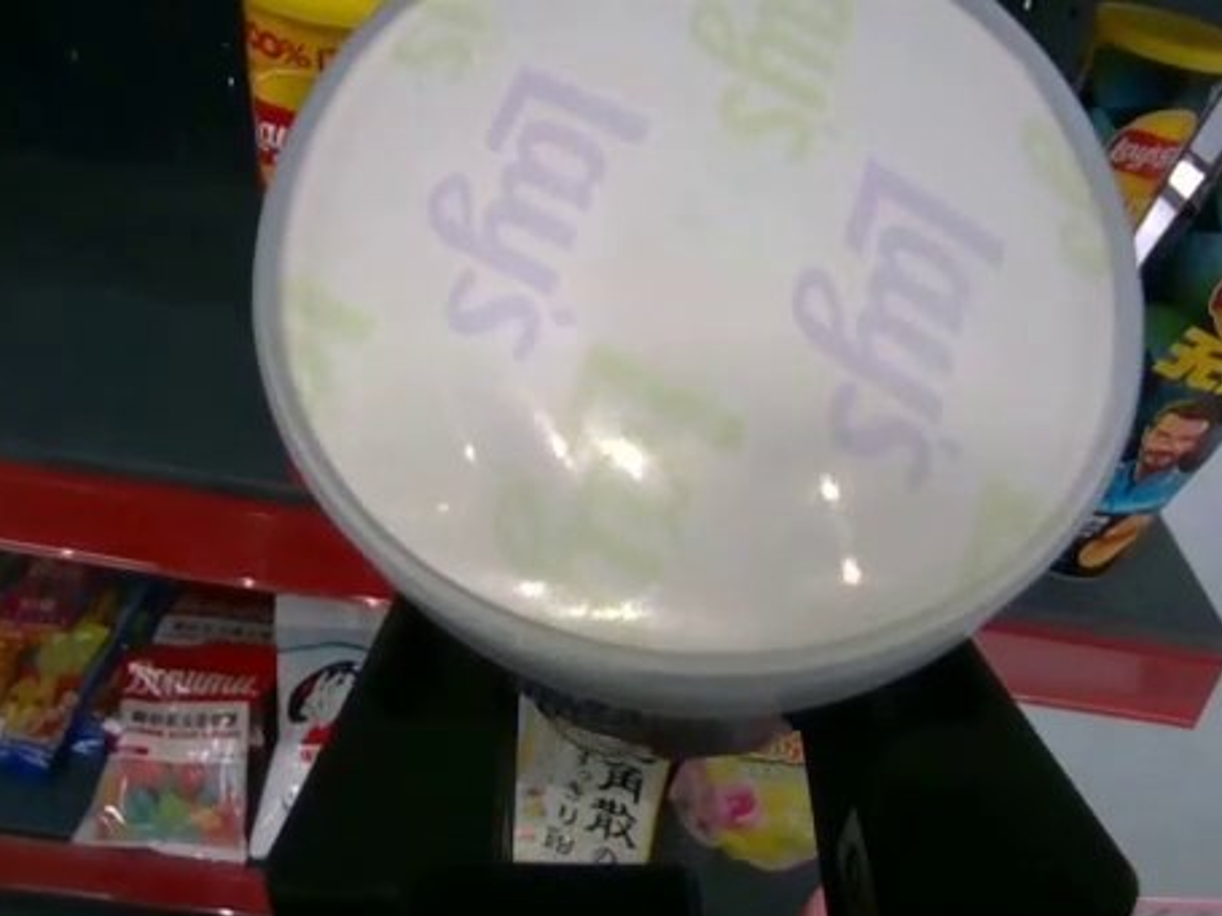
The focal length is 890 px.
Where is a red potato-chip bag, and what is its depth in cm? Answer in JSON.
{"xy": [167, 807], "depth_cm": 69.2}
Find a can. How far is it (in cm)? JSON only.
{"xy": [1164, 57], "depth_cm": 40.1}
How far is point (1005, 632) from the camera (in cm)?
41.3
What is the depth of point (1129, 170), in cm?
43.3
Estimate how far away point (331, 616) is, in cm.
77.7
